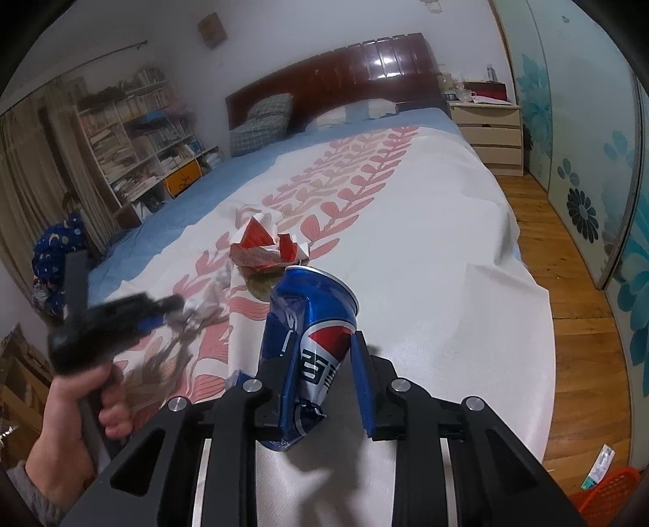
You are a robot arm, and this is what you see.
In this image, the depth of pixel x=392, y=327 is roughly 0.19 m.
The distance separating pixel x=392, y=327 and pixel x=162, y=114 is roughly 2.95 m.
distance from pixel x=164, y=239 to pixel x=126, y=175 is roughly 1.61 m
